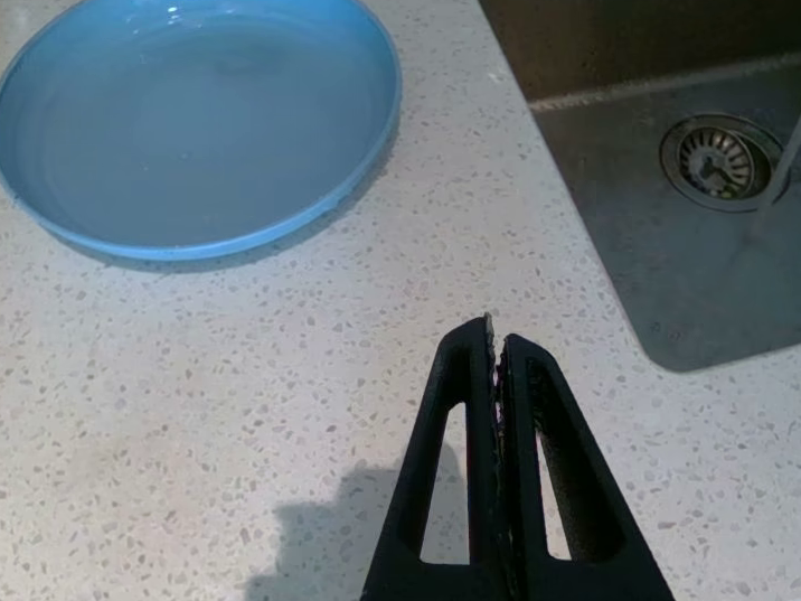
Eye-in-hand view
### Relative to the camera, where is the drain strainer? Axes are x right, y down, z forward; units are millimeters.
(272, -209, 652)

